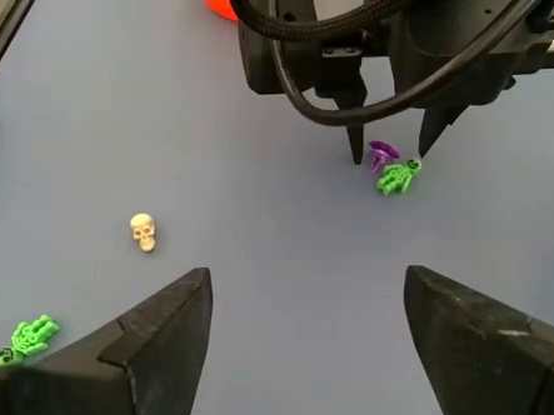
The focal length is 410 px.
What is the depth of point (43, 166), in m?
0.293
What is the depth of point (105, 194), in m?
0.282
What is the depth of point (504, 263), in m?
0.259
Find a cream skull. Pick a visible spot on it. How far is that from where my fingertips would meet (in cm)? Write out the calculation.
Where the fingertips would meet: at (309, 293), depth ≈ 10.9 cm
Cream skull: at (141, 224), depth ≈ 25.7 cm
Forward = object depth − fingertip depth = 25.7 − 10.9 = 14.8 cm
Right of the fingertips ≈ -9.2 cm
Down from the fingertips ≈ -1.8 cm
Total distance = √(forward² + right² + down²) = √(14.8² + (-9.2)² + (-1.8)²) = 17.5 cm
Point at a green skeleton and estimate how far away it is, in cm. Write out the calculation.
Position in the image: (400, 174)
Edges: (377, 184), (419, 171)
Apparent span = √((419 − 377)² + (184 − 171)²) = 44 px
Physical span ≈ 3.2 cm
Distance from the camera = focal length × physical span ÷ apparent span = 410 × 3.2 ÷ 44 = 29.8 cm
